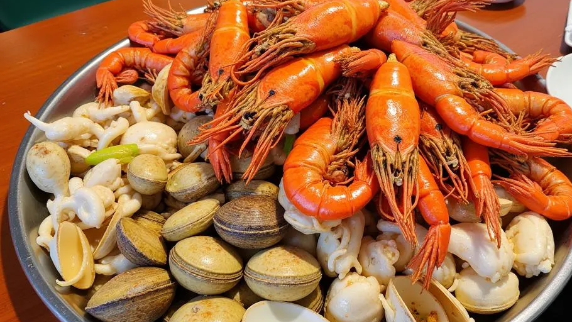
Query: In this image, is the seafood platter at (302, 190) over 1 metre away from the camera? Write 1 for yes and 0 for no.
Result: 0
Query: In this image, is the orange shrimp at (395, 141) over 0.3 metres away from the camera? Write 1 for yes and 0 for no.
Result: 1
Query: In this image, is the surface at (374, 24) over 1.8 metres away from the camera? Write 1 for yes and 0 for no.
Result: 0
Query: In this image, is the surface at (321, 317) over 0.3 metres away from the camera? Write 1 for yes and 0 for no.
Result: 1
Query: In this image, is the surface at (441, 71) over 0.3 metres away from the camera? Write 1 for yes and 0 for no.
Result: 1
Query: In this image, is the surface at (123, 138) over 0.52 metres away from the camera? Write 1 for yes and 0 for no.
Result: 1
